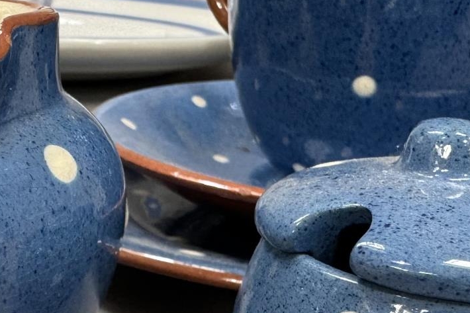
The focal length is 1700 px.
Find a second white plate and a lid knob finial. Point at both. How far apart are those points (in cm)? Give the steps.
Second white plate: pixel (134, 34), depth ~ 62.9 cm
Lid knob finial: pixel (449, 149), depth ~ 34.2 cm
Difference across the image ~ 8.3 cm
Depth difference = 62.9 - 34.2 = 28.7 cm
Total distance = sqrt(difference across the image**2 + depth difference**2) = sqrt(8.3**2 + 28.7**2) = 29.9 cm
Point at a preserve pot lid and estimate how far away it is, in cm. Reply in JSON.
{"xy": [455, 225], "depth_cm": 32.8}
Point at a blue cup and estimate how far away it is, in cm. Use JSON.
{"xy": [395, 15], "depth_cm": 42.0}
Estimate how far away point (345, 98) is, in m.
0.437
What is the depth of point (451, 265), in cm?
32.1
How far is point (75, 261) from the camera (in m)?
0.357
